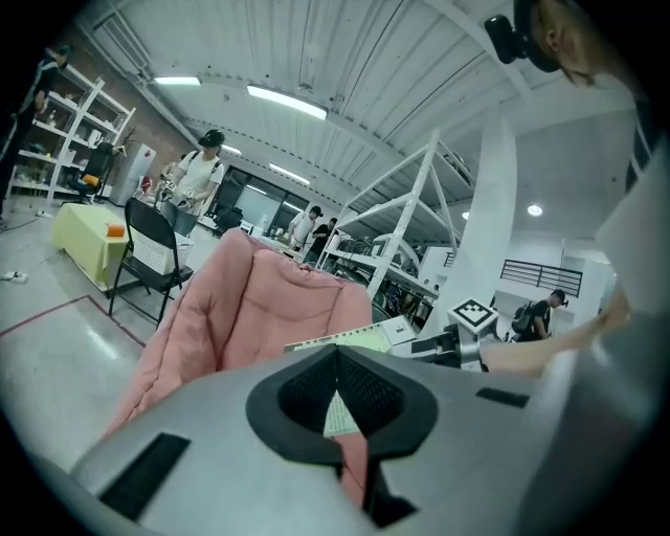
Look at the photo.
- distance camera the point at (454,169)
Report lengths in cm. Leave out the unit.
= 88.9
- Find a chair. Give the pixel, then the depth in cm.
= (262,305), 52.9 centimeters
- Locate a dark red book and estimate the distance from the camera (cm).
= dark red book not found
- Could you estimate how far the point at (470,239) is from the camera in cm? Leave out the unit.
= 82.6
